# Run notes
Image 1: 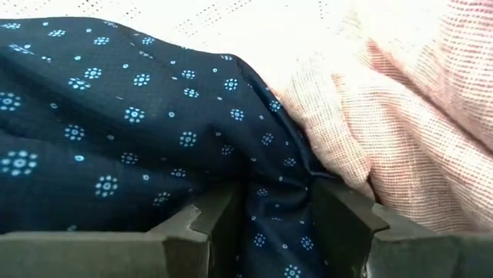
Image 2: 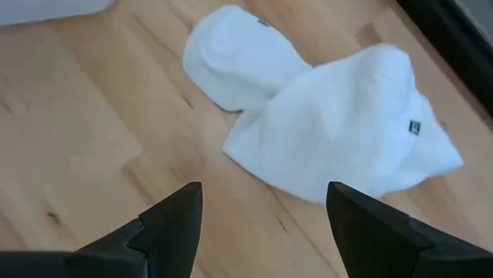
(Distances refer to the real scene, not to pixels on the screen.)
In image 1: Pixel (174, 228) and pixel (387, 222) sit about 5 centimeters from each other.
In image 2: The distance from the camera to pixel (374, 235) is 7 centimeters.
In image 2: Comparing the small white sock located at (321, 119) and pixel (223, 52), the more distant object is pixel (223, 52).
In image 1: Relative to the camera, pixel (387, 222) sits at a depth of 6 centimeters.
